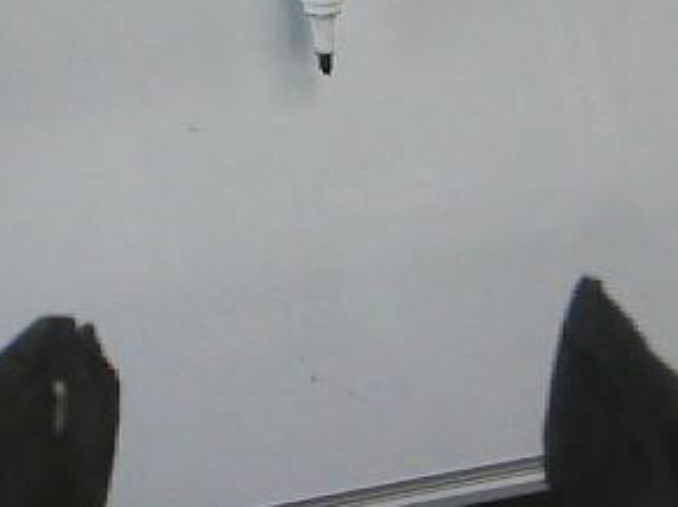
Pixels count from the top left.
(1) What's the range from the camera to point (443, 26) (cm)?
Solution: approximately 41 cm
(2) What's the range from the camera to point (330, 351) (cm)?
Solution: approximately 46 cm
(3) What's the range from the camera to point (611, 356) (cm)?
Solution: approximately 11 cm
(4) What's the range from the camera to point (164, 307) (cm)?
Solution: approximately 44 cm
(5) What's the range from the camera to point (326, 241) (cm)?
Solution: approximately 44 cm
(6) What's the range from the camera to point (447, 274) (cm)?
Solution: approximately 45 cm
